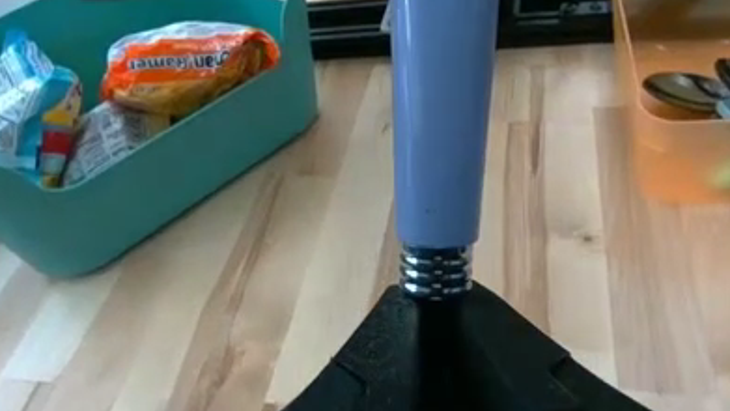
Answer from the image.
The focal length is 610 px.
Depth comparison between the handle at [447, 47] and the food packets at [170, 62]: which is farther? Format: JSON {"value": "food packets"}
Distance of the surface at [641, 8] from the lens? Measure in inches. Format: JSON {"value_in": 17.5}
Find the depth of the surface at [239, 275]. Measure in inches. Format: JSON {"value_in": 15.1}
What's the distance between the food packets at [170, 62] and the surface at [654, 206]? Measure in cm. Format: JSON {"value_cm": 30.5}
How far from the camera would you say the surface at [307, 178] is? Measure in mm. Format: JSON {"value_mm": 436}
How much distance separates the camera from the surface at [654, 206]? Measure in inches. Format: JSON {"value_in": 14.1}
